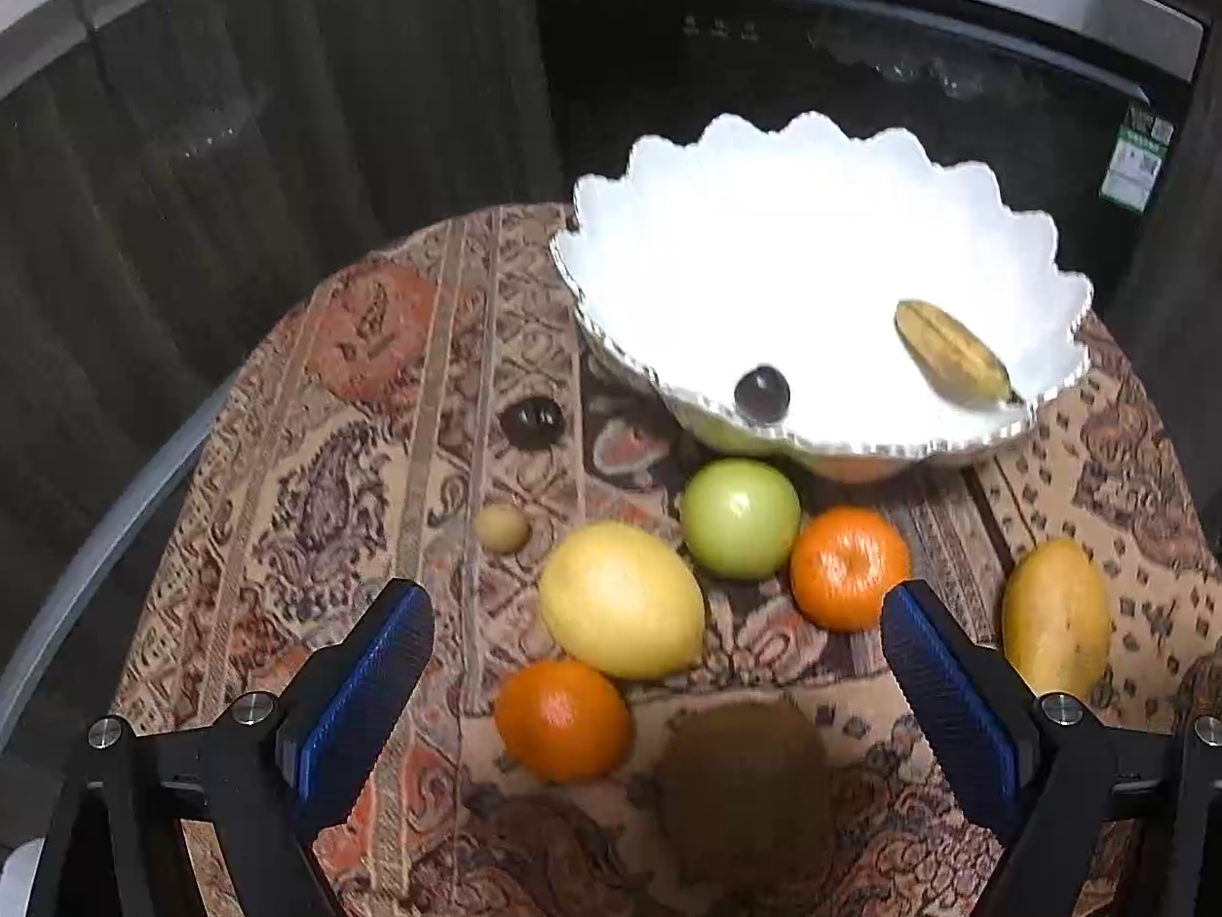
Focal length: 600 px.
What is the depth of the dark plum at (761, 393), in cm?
27.5
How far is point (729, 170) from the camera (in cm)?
37.2
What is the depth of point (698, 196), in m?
0.37
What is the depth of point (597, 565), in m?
0.20
